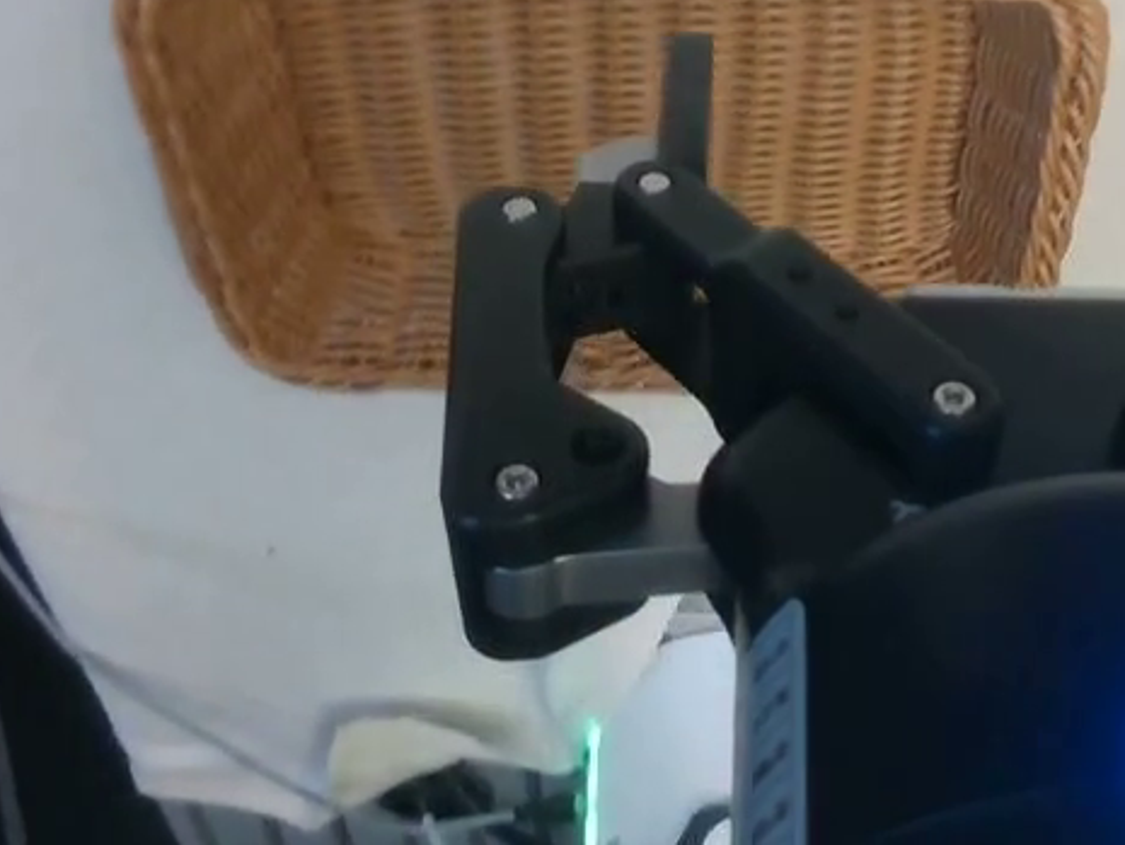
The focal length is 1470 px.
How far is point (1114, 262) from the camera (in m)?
0.58
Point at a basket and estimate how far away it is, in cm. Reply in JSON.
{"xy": [293, 168], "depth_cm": 52.3}
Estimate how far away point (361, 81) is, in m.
0.50
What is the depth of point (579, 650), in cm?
72.2
